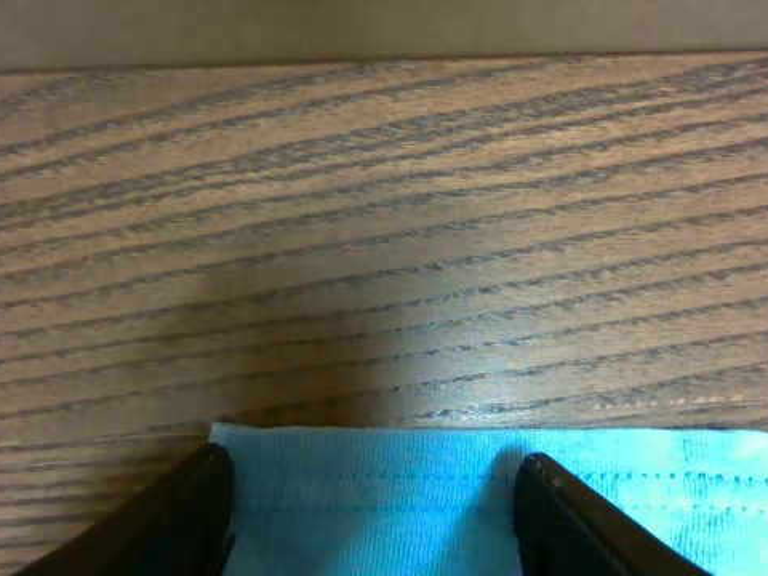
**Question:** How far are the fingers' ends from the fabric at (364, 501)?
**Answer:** About 0.9cm

